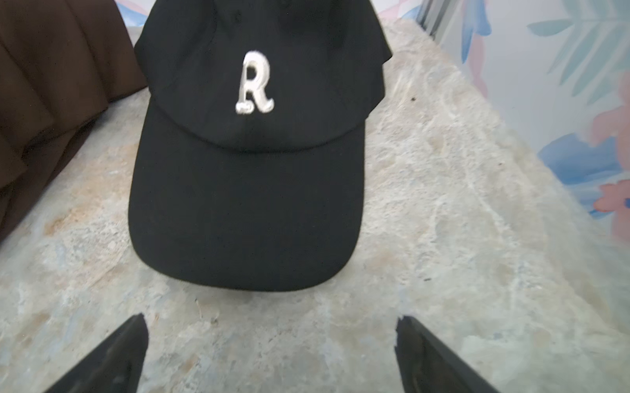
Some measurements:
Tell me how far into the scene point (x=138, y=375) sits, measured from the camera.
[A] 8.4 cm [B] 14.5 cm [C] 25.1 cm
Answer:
[A] 8.4 cm
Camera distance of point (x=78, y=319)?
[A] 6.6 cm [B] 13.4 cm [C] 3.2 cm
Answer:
[B] 13.4 cm
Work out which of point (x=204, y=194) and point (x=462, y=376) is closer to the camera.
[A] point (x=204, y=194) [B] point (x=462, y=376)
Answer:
[B] point (x=462, y=376)
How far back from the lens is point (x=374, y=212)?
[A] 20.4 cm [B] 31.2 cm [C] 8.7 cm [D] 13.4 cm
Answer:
[A] 20.4 cm
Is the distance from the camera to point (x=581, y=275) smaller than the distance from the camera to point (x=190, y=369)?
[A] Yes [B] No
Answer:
[B] No
